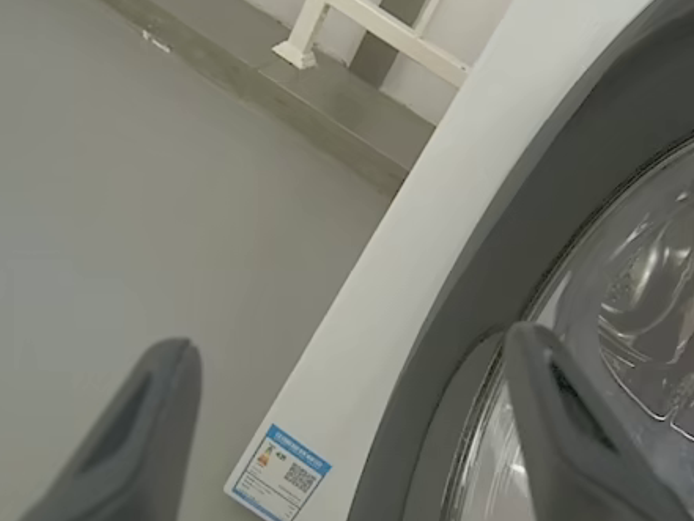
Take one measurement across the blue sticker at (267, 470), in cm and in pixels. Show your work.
Actual size ≈ 6.8 cm
Opposite edges: (244, 454), (309, 499)
Size in pixels = sqrt((309 - 244)^2 + (499 - 454)^2) = 79 px
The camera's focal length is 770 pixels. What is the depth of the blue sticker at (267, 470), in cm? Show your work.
Distance from the camera = focal length * actual size / size in pixels = 770 * 6.8 / 79 = 66.3 cm
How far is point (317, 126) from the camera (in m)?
1.202
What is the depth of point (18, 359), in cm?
70.4
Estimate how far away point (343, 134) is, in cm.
118.8
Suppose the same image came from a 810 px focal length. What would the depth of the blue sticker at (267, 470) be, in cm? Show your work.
Distance from the camera = focal length * actual size / size in pixels = 810 * 6.8 / 79 = 69.7 cm
